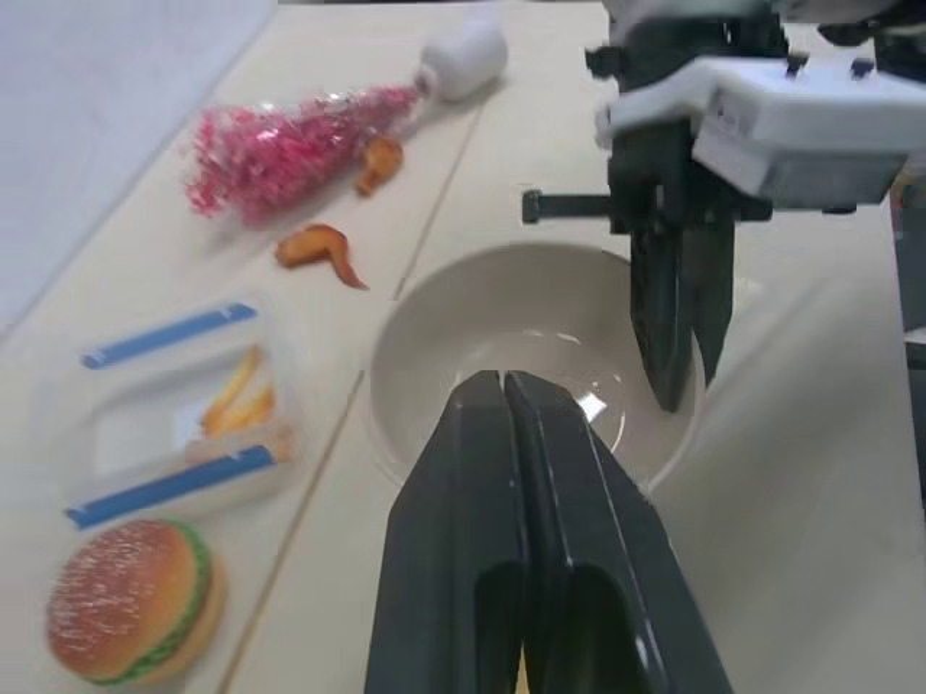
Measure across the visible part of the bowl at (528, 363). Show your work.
Actual size ≈ 12.1 cm
Edge pixels: (372, 359), (702, 369)
Size in pixels = √((702 - 372)² + (369 - 359)²) = 330 px
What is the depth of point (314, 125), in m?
0.54
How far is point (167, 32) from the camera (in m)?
0.62
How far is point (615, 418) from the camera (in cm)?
22.1
